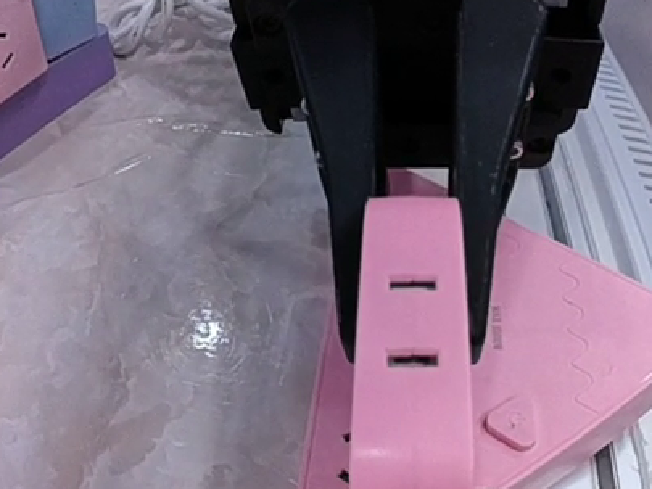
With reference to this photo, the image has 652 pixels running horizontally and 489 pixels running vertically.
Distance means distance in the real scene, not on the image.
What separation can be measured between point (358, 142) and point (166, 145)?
0.18 metres

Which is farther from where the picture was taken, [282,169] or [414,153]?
[282,169]

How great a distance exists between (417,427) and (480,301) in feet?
0.13

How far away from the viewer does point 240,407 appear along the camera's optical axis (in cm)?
18.3

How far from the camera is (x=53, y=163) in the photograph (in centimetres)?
25.8

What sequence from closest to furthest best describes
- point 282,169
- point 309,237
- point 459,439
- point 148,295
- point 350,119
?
point 459,439
point 350,119
point 148,295
point 309,237
point 282,169

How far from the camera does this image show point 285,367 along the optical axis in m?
0.19

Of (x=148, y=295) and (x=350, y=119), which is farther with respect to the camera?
(x=148, y=295)

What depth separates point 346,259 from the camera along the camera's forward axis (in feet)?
0.35

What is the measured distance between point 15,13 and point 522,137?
0.730ft

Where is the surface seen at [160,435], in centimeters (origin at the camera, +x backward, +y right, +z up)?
(-17.4, -5.5, -6.2)

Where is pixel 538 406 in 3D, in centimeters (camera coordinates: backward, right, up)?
(-14.0, 5.6, -4.4)

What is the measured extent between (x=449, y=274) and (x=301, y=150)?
0.643 feet

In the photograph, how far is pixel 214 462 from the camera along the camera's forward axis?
0.17 m

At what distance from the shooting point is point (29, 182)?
0.25 meters

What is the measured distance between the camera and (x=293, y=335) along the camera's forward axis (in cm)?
20.3

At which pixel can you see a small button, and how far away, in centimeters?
(511,423), 13.5 centimeters

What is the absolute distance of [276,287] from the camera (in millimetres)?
216
